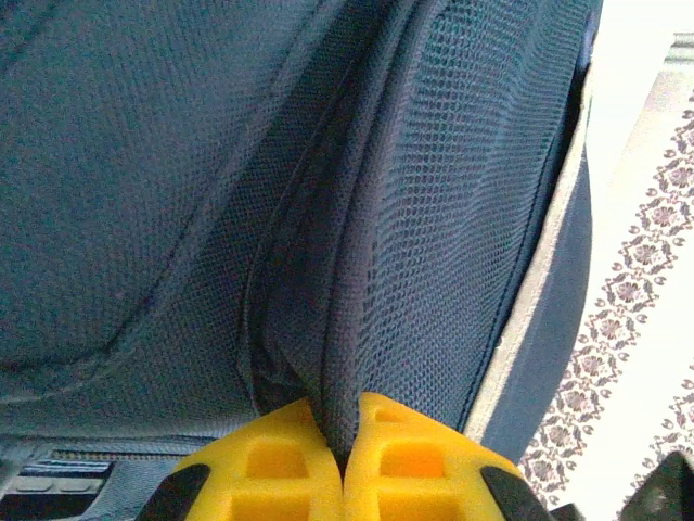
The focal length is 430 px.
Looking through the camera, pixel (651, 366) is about 59.1 cm away.
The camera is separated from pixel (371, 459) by 6.5 cm.
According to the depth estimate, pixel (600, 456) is 60.7 cm from the camera.
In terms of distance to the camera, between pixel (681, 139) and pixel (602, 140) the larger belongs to pixel (681, 139).
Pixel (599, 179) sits 55.9 cm from the camera.
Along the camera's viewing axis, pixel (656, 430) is 57.5 cm out.
